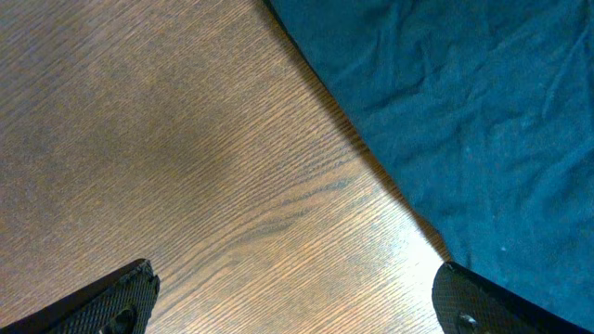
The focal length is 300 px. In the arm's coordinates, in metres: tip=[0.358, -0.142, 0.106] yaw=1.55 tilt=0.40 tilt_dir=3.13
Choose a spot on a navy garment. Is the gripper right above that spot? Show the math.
Navy garment: at (457, 78)
Where the gripper would land: (295, 210)
Error right in the image ≈ 0.099 m
Error up in the image ≈ 0.087 m
Image right, in the arm's axes = (cos(yaw), sin(yaw)) = (cos(1.55), sin(1.55)) = (0.021, 1.000)
Image up, in the arm's axes = (-sin(yaw), cos(yaw)) = (-1.000, 0.021)
Move = error right × image right + error up × image up = 0.099 × (0.021, 1.000) + 0.087 × (-1.000, 0.021) = (-0.085, 0.101) m
Goal = tip + move = (0.358, -0.142) + (-0.085, 0.101) = (0.273, -0.041) m
Length of the move = √((-0.085)² + 0.101²) = 0.132 m
Lined up (within 0.02 m)? 0.132 ≥ 0.02, so no
